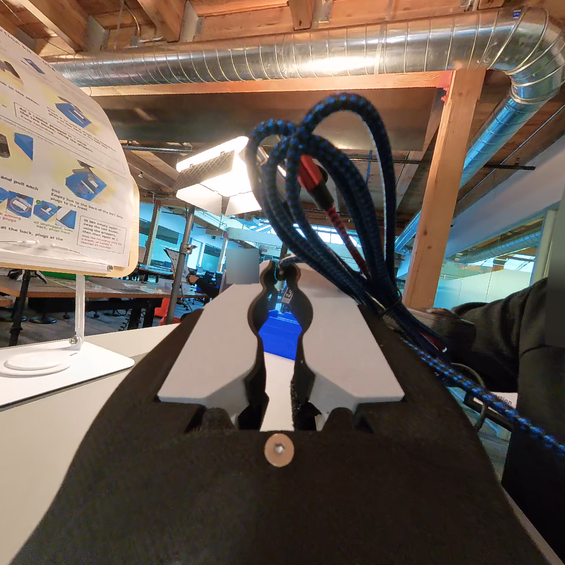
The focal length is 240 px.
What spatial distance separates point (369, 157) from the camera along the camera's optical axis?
3917mm

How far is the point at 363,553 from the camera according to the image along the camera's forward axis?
0.038 meters

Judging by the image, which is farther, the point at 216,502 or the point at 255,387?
the point at 255,387

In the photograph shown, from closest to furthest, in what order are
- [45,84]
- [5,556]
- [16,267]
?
[5,556], [16,267], [45,84]

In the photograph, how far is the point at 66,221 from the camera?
0.405 m

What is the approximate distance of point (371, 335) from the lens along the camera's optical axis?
0.271ft

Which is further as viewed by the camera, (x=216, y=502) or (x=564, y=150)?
(x=564, y=150)

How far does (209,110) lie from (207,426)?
3.392 m

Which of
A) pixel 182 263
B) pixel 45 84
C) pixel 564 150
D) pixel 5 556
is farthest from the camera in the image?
pixel 564 150

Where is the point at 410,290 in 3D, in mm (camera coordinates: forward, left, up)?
(1781, -921, -60)

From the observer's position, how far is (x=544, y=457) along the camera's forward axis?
0.275m

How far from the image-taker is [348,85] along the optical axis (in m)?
2.135

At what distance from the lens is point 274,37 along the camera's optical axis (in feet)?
5.768

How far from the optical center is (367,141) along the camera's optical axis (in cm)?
214.9

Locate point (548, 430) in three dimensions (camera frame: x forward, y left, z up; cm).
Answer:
(27.3, -29.4, -16.3)

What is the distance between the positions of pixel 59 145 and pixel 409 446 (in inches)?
23.24

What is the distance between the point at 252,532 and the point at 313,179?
0.091m

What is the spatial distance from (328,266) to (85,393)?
0.394m

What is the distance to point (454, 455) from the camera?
53 millimetres

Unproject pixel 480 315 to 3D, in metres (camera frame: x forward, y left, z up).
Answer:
(0.419, -0.336, -0.057)

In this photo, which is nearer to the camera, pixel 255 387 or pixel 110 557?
pixel 110 557

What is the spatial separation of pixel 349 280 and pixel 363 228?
0.069 feet

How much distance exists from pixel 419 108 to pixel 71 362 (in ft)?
8.913
